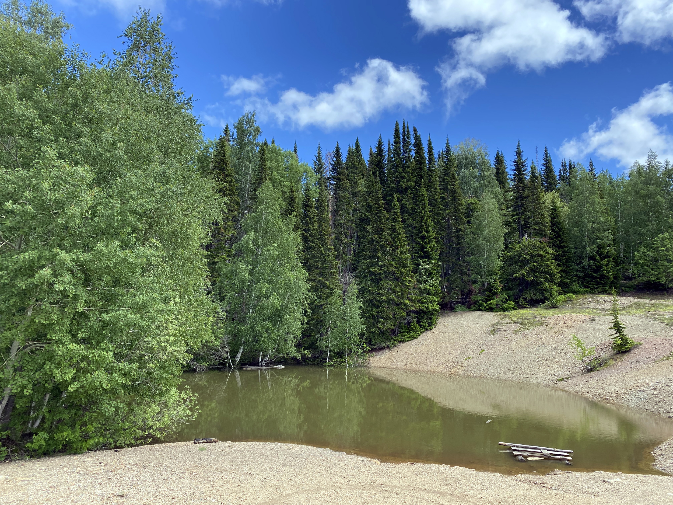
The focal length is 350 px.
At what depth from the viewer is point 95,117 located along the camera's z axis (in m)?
11.4

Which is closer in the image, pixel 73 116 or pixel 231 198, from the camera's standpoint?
pixel 73 116

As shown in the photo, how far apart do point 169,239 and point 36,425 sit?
7260 millimetres

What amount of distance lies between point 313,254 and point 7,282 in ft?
91.4

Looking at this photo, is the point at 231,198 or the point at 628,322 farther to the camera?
the point at 231,198

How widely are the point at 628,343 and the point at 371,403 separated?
659 inches

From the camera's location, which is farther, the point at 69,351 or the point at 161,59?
the point at 161,59

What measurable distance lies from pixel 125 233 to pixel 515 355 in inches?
1094

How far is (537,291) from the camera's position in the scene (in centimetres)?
3659

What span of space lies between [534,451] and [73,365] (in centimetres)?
1390

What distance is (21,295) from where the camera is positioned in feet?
27.4

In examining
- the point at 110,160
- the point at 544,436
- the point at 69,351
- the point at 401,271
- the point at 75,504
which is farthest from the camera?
the point at 401,271

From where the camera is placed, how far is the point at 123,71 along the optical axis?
17.5 meters

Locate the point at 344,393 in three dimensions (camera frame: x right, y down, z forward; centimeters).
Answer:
(52, 893, 2238)

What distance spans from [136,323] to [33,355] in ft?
7.56

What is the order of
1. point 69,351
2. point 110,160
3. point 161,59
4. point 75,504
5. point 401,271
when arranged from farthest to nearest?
point 401,271, point 161,59, point 110,160, point 69,351, point 75,504

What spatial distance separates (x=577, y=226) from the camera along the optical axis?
4081cm

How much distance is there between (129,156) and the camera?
12.3 meters

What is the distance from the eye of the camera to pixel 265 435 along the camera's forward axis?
1436 cm

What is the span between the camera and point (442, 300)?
133 feet

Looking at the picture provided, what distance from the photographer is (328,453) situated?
11.5 metres

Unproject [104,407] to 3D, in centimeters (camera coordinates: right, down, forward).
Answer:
(-628, 420, 959)

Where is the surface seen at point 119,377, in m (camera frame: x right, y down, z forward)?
(-5.47, 3.16, 8.94)
